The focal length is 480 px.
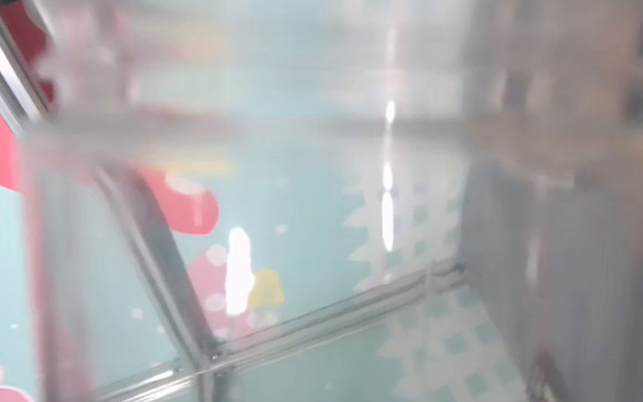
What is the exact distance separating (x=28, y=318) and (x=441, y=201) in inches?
23.25

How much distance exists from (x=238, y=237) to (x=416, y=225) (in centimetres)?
5.9

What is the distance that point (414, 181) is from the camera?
0.503ft

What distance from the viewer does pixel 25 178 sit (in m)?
0.477

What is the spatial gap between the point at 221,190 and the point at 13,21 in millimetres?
362

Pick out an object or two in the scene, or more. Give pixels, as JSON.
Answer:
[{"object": "clear plastic jar", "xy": [336, 149]}]

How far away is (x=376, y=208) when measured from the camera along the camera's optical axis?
5.95 inches

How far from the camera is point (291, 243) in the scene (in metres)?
0.145

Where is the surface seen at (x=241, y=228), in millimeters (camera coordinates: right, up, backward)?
(-23, -8, -141)

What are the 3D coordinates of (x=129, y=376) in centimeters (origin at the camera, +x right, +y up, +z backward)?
(-6.3, -5.4, -15.7)

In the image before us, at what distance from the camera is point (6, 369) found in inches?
24.39

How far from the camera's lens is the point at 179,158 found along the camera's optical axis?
0.426 feet

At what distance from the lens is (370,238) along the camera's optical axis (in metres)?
0.153

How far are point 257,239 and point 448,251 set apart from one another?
0.070 meters

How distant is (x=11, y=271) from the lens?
537mm
